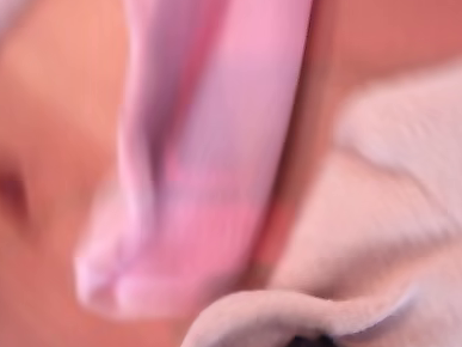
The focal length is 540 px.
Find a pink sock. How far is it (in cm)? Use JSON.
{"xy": [216, 19], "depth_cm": 13.8}
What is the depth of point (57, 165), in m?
0.16
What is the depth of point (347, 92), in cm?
13.8
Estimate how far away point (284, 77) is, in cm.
13.8
